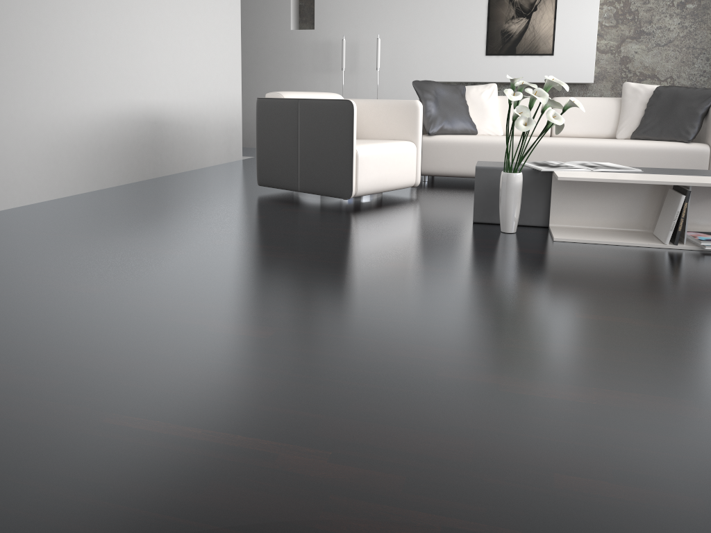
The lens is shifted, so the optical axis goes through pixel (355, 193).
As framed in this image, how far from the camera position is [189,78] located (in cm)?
536

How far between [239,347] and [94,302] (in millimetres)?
629

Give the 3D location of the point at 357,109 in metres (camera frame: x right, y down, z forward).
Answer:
(0.02, -0.62, 4.53)

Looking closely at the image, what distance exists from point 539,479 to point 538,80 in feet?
20.7

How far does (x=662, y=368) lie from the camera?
5.15 feet

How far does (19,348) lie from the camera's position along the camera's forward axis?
5.32ft

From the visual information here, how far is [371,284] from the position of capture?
7.33 feet

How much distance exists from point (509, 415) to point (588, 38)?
20.4ft

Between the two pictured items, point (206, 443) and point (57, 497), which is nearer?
point (57, 497)

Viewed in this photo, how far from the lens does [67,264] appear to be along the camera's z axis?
243cm

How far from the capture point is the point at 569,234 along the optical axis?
3.03 meters

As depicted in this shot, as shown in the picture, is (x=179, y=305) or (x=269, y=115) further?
(x=269, y=115)

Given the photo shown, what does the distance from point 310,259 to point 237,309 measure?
2.09 feet

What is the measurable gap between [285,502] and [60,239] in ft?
7.25

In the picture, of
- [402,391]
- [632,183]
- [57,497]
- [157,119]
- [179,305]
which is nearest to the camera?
[57,497]

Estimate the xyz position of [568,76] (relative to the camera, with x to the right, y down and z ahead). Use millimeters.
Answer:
(2371, -1298, 6811)

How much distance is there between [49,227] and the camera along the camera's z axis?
10.1 ft

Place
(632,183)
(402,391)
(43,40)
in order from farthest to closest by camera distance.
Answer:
(43,40)
(632,183)
(402,391)

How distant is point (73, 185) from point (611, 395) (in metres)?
3.64

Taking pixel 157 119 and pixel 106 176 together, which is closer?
pixel 106 176

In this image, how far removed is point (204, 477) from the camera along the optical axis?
1.09 meters

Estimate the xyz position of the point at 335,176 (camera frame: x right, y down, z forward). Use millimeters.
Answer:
(-123, -103, 3798)

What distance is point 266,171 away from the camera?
4.20 metres
